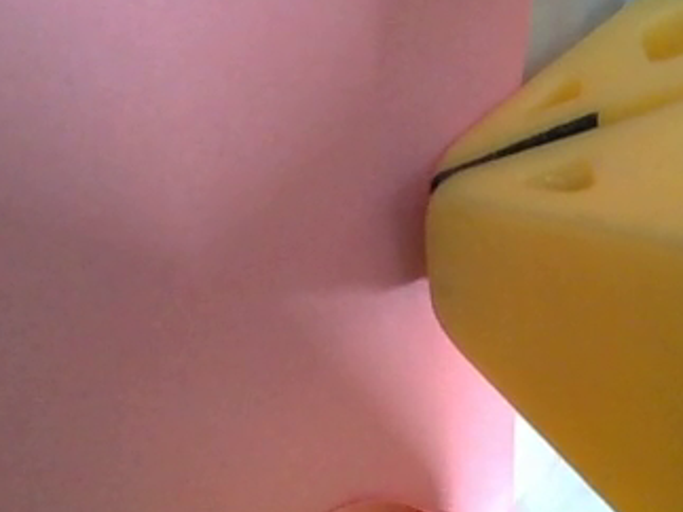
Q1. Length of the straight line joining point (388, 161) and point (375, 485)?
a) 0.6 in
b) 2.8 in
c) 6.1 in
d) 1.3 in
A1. d

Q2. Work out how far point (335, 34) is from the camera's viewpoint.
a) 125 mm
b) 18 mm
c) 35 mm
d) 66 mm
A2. d

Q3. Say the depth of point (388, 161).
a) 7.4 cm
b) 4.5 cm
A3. a

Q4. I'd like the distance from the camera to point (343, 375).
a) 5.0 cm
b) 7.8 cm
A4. b

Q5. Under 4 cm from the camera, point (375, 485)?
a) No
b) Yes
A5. a

